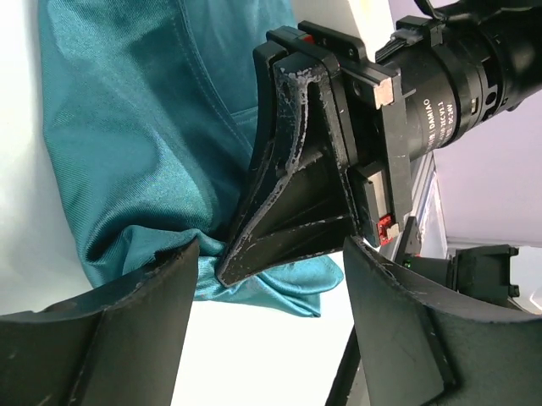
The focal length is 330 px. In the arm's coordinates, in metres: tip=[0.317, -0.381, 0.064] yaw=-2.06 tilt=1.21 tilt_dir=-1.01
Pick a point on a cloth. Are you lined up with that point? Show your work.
Cloth: at (151, 107)
Where the gripper would land if lowered vertically: (193, 242)
Gap right in the picture ≈ -0.031 m
Gap up in the picture ≈ 0.065 m
Picture right, in the arm's axes = (cos(yaw), sin(yaw)) = (cos(-2.06), sin(-2.06)) = (-0.470, -0.883)
Picture up, in the arm's axes = (-sin(yaw), cos(yaw)) = (0.883, -0.470)
Move = gap right × picture right + gap up × picture up = -0.031 × (-0.470, -0.883) + 0.065 × (0.883, -0.470) = (0.072, -0.003) m
New position = tip + move = (0.317, -0.381) + (0.072, -0.003) = (0.389, -0.384) m
Distance to move = √(0.072² + (-0.003)²) = 0.072 m
Lined up (within 0.02 m)? 0.072 ≥ 0.02, so no
